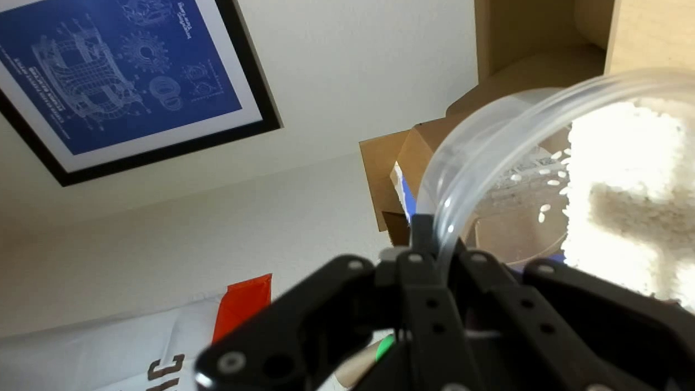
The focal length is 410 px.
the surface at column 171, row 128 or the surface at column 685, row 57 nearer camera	the surface at column 685, row 57
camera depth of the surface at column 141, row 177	1.38 m
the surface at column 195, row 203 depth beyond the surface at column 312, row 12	0.19 m
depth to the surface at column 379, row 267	0.13 m
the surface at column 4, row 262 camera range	1.33 m
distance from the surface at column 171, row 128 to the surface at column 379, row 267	1.32 m
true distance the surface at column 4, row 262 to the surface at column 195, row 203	0.63 m
